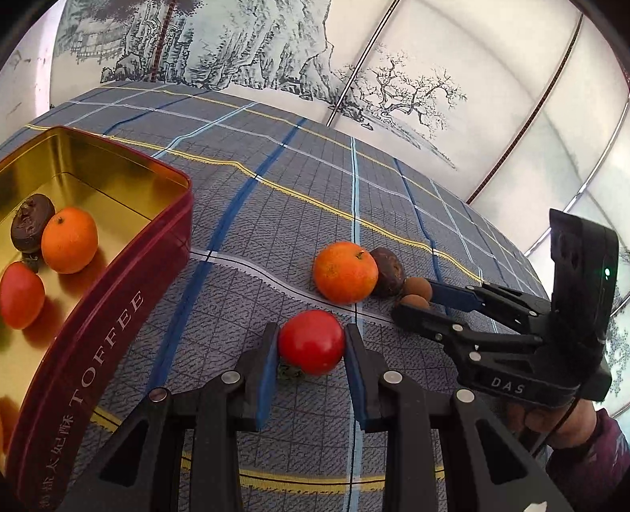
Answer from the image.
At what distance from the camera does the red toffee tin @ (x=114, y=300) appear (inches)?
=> About 2.6 inches.
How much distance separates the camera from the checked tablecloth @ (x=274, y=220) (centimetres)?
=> Somewhere near 19.2 centimetres.
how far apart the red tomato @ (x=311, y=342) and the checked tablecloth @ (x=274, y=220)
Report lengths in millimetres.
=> About 118 millimetres apart.
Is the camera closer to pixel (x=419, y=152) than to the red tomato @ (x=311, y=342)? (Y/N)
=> N
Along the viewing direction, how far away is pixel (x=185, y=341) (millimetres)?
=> The depth is 105 millimetres.
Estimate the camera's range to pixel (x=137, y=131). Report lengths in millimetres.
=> Depth: 206 millimetres.
